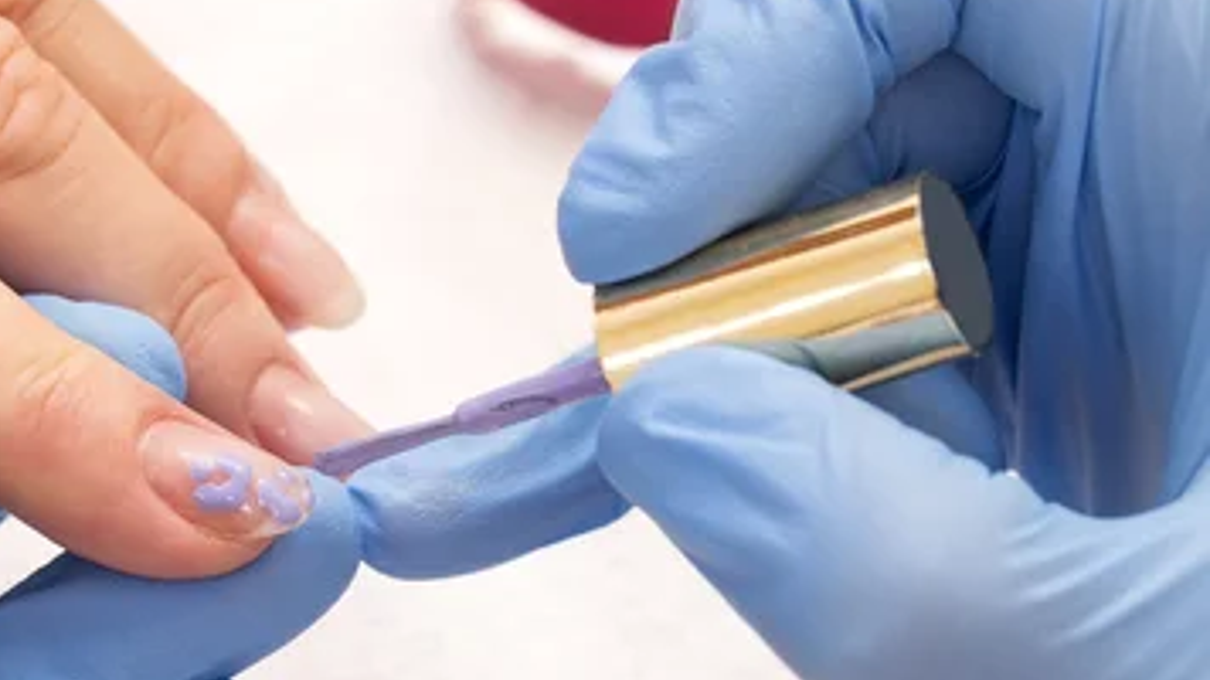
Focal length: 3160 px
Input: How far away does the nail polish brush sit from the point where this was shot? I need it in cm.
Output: 28.1 cm.
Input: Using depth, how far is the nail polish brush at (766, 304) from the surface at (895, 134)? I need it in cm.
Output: 4.4 cm.
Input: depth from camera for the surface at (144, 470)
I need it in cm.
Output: 30.5 cm.
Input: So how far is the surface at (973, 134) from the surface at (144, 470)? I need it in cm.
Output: 9.1 cm.
